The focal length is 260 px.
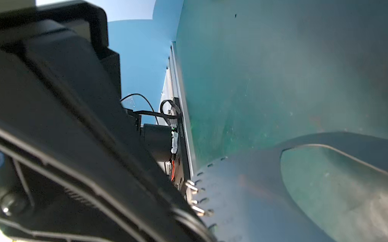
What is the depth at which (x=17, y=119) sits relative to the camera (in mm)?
64

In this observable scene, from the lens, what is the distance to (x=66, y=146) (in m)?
0.065

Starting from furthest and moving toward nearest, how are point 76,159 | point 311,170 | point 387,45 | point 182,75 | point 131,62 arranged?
point 131,62 > point 182,75 > point 311,170 > point 387,45 > point 76,159

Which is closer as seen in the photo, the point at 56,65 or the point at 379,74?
the point at 56,65

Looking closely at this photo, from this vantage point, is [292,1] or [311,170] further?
[292,1]

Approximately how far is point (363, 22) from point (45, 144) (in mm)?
138

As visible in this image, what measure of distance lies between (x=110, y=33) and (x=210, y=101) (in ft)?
1.475

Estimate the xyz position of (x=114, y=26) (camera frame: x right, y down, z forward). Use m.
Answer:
(-0.198, -0.223, 0.657)

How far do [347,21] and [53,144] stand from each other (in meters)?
0.139

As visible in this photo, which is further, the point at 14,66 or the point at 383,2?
the point at 383,2

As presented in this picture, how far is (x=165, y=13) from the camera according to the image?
25.51 inches

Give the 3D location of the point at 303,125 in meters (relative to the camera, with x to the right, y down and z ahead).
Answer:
(0.066, 0.002, 0.152)

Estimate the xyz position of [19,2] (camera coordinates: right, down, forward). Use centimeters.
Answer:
(-6.3, -4.0, 9.6)

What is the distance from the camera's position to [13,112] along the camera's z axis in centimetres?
6.5

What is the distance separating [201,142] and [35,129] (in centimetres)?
28.8

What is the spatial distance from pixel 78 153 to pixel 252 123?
16.8 cm

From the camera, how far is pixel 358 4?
0.403 ft

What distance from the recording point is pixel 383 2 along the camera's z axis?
0.110m

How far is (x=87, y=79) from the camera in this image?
0.264 ft

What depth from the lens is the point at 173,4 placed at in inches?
25.08

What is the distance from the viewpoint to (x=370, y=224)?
103 mm

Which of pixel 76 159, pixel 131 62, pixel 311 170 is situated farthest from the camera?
pixel 131 62
